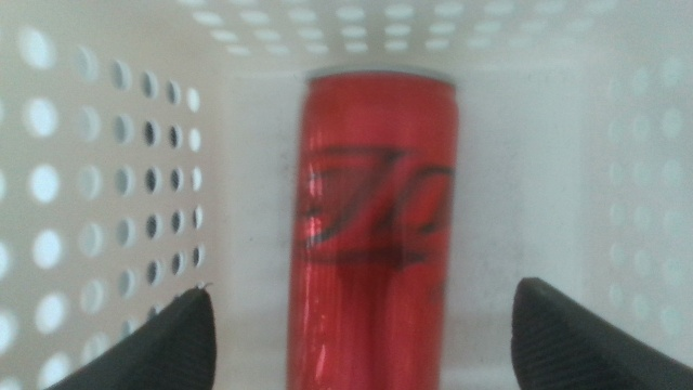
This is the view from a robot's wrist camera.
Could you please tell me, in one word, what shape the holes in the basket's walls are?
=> Round
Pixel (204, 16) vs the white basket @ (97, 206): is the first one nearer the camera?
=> Nope
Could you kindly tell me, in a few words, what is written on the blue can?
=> The can is red, with dark, blurry lettering.
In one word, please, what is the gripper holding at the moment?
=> Nothing
